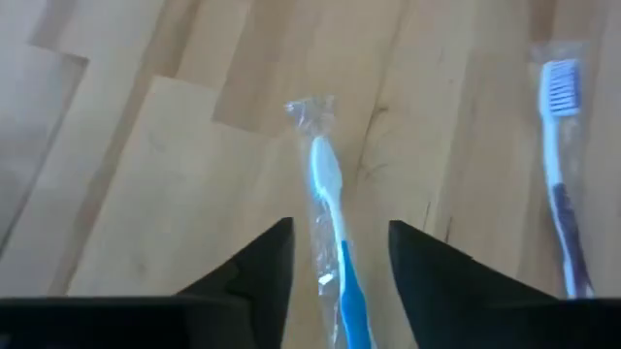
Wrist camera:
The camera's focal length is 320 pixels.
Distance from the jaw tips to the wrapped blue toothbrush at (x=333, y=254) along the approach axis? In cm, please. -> 4.0 centimetres
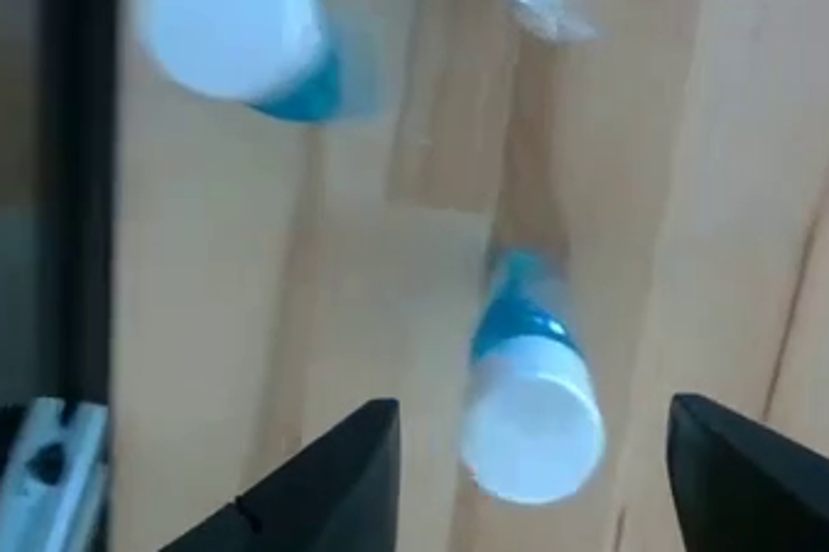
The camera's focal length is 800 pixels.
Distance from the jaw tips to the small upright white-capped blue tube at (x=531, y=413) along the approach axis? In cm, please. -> 1.5 centimetres
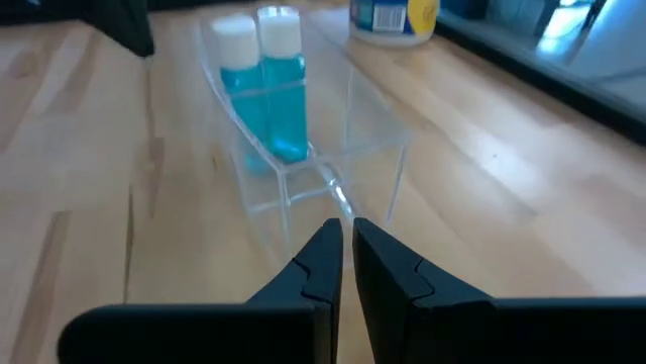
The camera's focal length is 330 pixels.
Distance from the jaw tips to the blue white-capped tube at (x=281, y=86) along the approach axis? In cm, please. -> 10.3 centimetres
